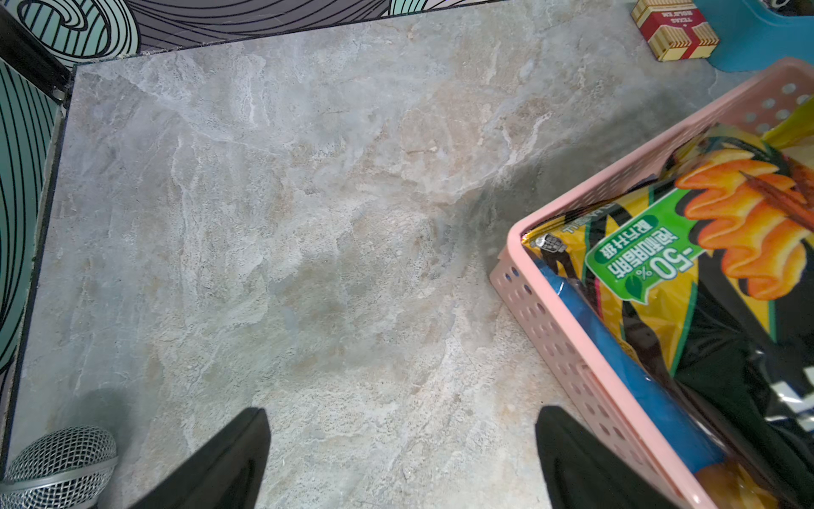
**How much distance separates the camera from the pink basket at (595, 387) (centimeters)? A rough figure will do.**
18

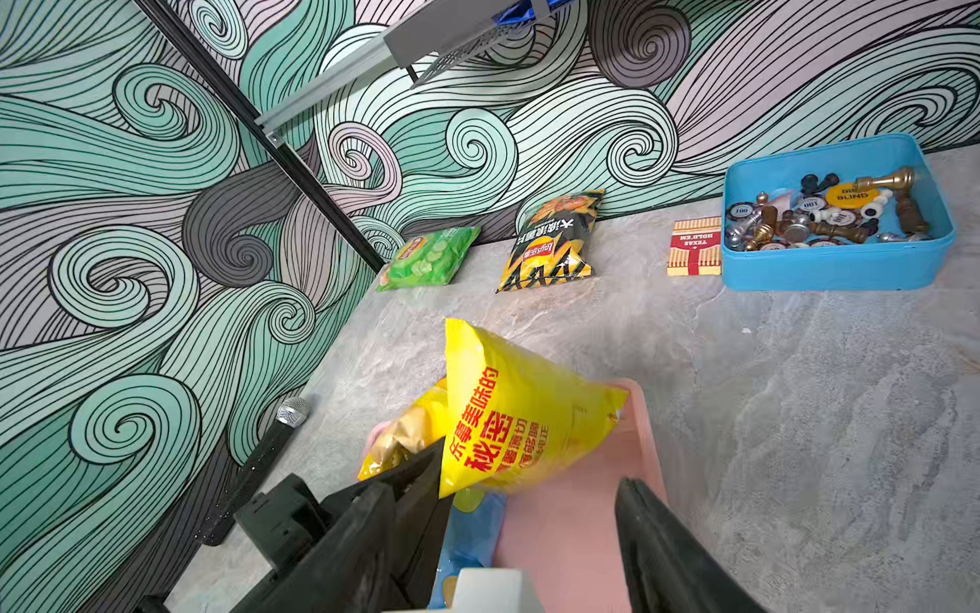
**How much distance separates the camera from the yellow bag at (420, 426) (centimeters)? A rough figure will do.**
23

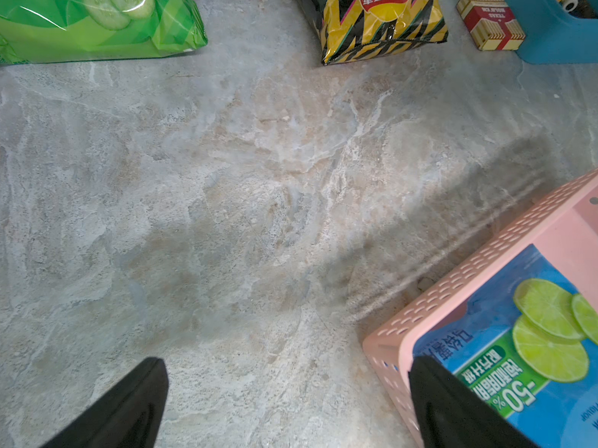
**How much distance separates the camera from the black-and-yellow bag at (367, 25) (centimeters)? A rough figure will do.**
29

